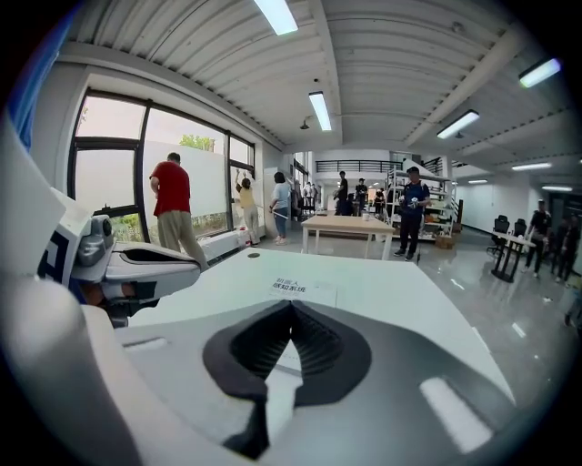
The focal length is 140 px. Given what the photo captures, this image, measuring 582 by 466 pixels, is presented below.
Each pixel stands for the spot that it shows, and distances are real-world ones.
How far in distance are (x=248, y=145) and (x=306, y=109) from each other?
5.335 ft

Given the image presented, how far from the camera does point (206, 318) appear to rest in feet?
0.824

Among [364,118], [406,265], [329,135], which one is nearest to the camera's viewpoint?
[406,265]

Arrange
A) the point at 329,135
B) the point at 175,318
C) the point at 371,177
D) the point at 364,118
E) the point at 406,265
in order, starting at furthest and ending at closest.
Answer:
the point at 371,177 → the point at 329,135 → the point at 364,118 → the point at 406,265 → the point at 175,318

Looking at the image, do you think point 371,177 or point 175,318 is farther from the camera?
point 371,177

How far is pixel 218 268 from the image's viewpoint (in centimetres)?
47.4

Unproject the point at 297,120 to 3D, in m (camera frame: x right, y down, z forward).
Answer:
(0.127, -2.474, 2.514)

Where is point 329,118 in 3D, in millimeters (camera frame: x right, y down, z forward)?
(649, -1984, 1927)

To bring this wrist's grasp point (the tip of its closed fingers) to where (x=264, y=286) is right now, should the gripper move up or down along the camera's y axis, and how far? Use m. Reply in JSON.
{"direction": "down", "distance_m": 0.100}

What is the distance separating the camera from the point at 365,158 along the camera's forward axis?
4245mm

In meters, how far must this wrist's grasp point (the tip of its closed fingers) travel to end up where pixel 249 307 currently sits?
0.244

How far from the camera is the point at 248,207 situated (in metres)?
2.760

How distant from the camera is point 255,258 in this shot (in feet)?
1.877

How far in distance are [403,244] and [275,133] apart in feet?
12.834

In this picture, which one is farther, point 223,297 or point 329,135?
point 329,135

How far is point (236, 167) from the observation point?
280.6 centimetres

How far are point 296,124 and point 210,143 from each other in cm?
192.4

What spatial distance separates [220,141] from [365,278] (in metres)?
3.249

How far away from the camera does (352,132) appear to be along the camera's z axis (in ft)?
9.252

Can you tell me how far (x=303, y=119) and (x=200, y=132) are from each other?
207.9 cm

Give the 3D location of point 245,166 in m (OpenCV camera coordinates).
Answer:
(-1.121, -1.620, 3.010)

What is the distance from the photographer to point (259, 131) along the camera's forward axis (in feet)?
8.883

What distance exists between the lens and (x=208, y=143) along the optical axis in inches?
81.96

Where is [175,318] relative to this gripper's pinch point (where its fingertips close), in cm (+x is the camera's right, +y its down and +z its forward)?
(-26.4, 14.2, 12.5)

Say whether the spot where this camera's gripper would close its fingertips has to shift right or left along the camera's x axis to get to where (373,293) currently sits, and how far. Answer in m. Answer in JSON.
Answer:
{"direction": "right", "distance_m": 0.230}

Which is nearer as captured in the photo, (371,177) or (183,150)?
(183,150)

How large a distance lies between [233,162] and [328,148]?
101.76 inches
